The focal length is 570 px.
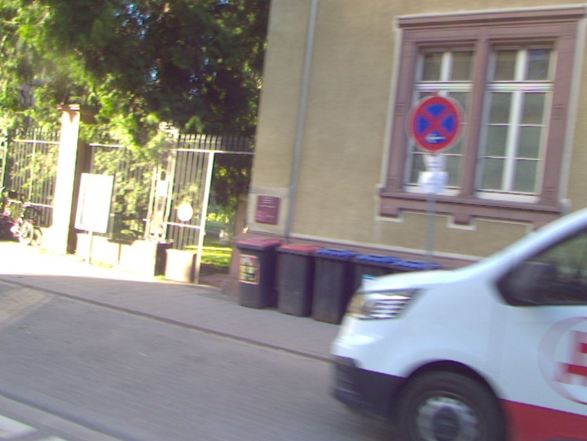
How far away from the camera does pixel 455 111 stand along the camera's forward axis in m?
6.13

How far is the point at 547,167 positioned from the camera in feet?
26.0

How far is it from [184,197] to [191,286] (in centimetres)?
239

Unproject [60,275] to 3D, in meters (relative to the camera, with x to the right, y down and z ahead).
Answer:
(-4.30, 0.97, 10.61)

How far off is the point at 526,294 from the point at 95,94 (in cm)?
1287

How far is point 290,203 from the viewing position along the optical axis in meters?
9.84

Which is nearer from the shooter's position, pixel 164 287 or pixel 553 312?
pixel 553 312

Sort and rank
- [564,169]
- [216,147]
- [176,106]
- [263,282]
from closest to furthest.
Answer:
[564,169], [263,282], [176,106], [216,147]

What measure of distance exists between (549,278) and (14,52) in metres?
12.6

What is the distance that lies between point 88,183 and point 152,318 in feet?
17.7

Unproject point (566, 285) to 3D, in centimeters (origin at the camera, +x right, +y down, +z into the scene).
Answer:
(167, 38, 347)

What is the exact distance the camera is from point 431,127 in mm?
6229

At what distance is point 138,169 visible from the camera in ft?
42.0

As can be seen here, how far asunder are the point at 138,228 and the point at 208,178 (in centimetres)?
179

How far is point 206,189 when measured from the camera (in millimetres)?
12635

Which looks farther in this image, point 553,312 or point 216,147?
point 216,147

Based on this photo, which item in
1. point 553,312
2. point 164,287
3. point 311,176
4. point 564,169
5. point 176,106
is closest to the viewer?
point 553,312

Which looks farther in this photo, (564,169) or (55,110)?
(55,110)

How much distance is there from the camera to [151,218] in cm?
1278

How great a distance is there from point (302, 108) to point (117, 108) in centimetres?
429

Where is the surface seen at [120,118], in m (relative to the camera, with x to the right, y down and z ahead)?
(-3.69, -2.10, 12.34)

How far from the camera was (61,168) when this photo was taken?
13059 mm

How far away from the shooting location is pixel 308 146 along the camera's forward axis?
973cm
